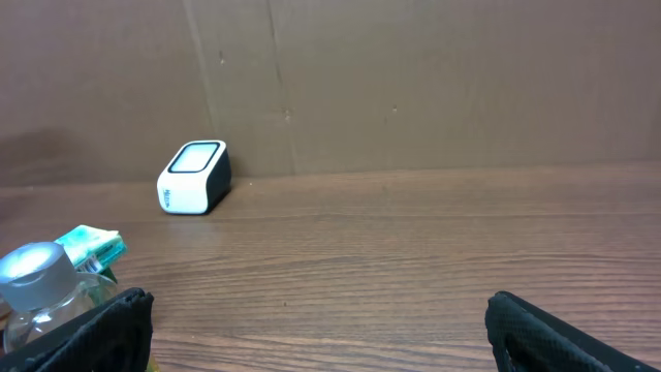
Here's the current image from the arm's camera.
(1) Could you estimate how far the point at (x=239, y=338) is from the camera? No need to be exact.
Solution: 31 centimetres or so.
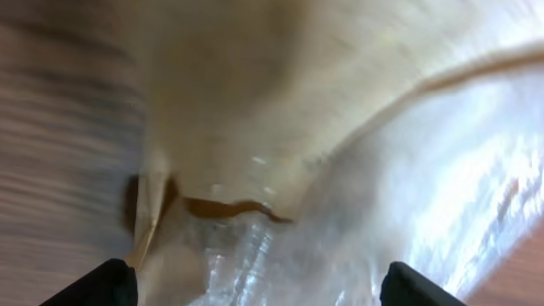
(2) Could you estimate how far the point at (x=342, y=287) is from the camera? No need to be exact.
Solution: 15 centimetres or so.
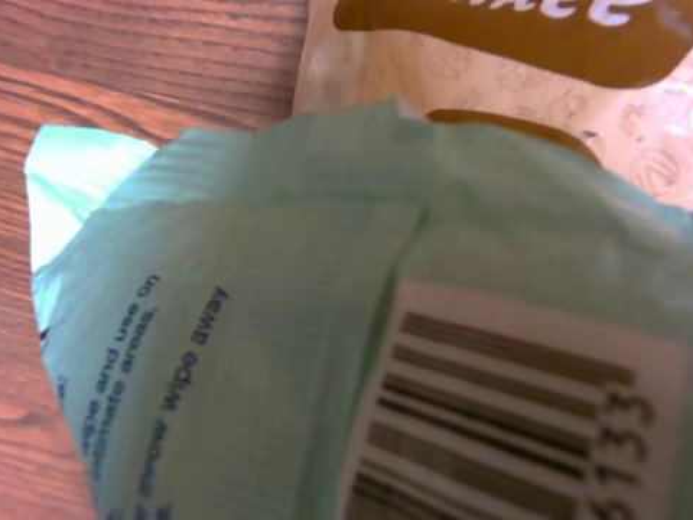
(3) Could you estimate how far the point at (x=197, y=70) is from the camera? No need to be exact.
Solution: 17 centimetres or so.
